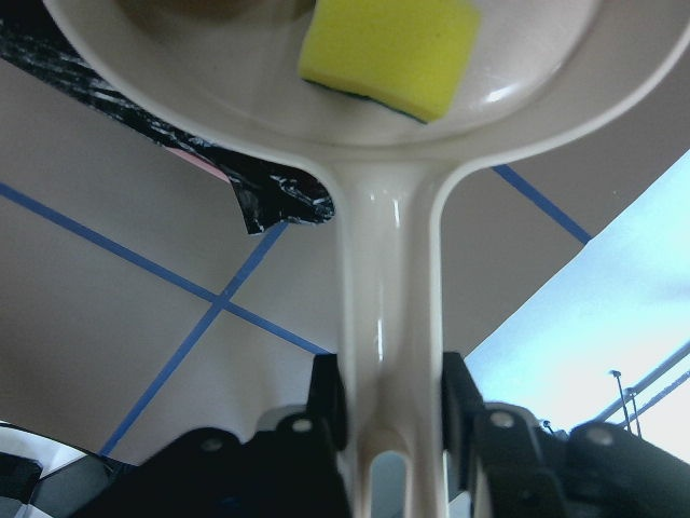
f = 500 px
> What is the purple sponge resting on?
The sponge is yellow; it's on the beige held object.
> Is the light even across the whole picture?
No, the right side is very bright and washed out while other parts are darker.
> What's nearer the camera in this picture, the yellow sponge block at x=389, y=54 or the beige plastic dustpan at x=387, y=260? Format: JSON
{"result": "beige plastic dustpan"}
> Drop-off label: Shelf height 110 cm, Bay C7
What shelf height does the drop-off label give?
The label gives a shelf height of 110 cm.
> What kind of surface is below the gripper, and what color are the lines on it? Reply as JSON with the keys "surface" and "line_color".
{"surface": "tiles", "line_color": "blue"}
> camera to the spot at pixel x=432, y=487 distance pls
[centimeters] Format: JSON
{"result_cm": 13.8}
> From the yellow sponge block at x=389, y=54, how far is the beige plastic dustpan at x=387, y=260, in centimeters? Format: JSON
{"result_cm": 7.8}
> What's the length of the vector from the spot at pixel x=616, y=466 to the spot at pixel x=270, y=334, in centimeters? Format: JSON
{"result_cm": 39.5}
